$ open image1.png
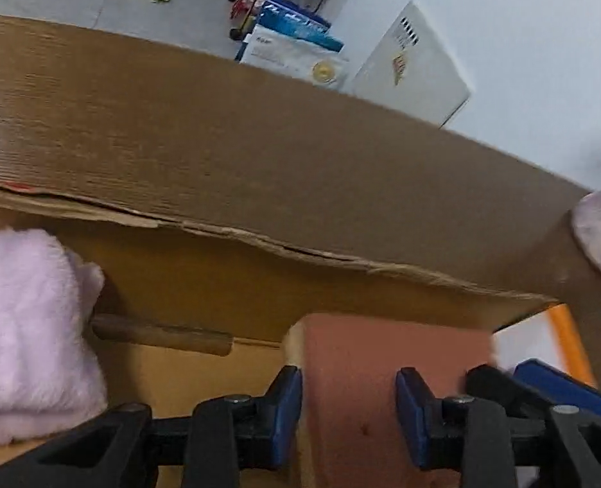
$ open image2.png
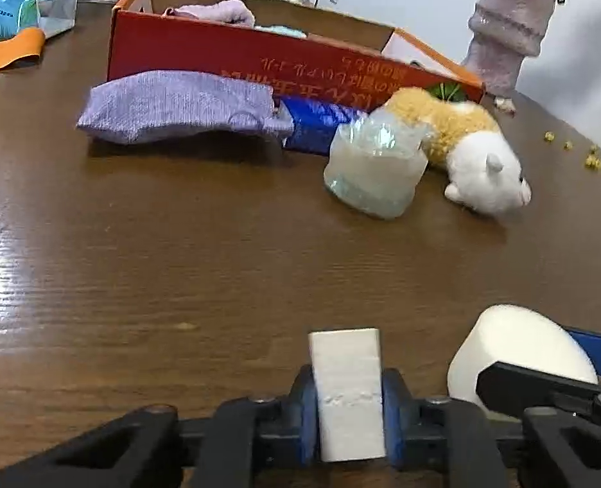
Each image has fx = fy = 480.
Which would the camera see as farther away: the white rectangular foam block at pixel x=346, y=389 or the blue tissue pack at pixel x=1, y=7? Between the white rectangular foam block at pixel x=346, y=389 and the blue tissue pack at pixel x=1, y=7, the greater distance from the camera belongs to the blue tissue pack.
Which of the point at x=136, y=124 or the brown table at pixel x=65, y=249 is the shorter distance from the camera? Between the point at x=136, y=124 and the brown table at pixel x=65, y=249, the lens is nearest to the brown table at pixel x=65, y=249.
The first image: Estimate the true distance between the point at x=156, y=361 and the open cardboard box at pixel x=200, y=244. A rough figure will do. Taking depth into account, the point at x=156, y=361 and the open cardboard box at pixel x=200, y=244 are 61 mm apart.
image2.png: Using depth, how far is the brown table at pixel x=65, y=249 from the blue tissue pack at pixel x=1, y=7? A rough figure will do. The Euclidean distance from the brown table at pixel x=65, y=249 to the blue tissue pack at pixel x=1, y=7 measures 368 mm.
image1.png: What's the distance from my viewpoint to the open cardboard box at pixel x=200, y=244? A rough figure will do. The camera is separated from the open cardboard box at pixel x=200, y=244 by 144 mm.
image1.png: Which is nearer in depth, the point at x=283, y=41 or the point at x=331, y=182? Looking at the point at x=283, y=41 and the point at x=331, y=182, what sits nearer the lens is the point at x=331, y=182.
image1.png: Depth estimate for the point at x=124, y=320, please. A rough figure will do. The picture puts the point at x=124, y=320 at a depth of 172 mm.
